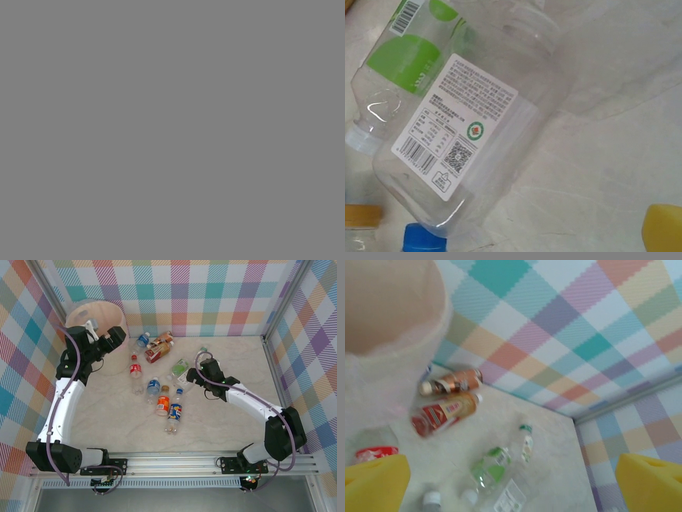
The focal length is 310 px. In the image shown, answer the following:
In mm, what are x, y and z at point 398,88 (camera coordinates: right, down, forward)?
(-87, -28, 223)

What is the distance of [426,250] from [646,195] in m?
0.150

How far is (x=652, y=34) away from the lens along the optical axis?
0.746 feet

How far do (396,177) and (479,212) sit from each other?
7.2 centimetres

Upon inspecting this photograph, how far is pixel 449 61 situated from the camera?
21.2 centimetres

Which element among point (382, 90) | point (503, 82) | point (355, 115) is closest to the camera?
point (503, 82)

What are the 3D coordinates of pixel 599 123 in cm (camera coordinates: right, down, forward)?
(6.2, -0.2, 22.7)

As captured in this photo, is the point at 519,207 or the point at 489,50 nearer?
the point at 489,50

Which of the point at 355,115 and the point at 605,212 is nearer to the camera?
the point at 605,212

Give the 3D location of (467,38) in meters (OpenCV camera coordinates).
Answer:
(-0.033, -0.063, 0.214)

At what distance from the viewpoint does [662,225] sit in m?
0.090

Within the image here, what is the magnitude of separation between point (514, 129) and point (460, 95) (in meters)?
0.045

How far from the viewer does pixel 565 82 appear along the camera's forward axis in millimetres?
240

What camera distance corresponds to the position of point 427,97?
21.3 centimetres

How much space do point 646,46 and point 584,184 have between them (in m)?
0.109

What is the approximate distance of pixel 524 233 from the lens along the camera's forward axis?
0.229 m

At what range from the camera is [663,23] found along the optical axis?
22.7cm

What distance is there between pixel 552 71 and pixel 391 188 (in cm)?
14.9

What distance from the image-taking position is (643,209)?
0.210 m

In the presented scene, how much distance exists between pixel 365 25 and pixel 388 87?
140 millimetres

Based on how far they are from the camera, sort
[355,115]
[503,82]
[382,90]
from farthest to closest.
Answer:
1. [355,115]
2. [382,90]
3. [503,82]

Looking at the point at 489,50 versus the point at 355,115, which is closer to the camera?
the point at 489,50

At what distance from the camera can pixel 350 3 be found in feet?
1.041
